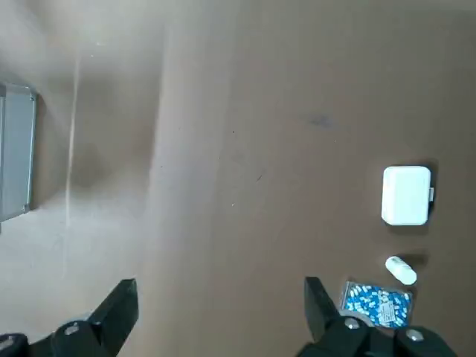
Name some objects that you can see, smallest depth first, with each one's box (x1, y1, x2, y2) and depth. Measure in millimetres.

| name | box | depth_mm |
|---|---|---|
| white plastic box | [382, 166, 433, 225] | 510 |
| small white bottle | [385, 256, 417, 285] | 527 |
| blue white pill packet | [341, 281, 413, 329] | 574 |

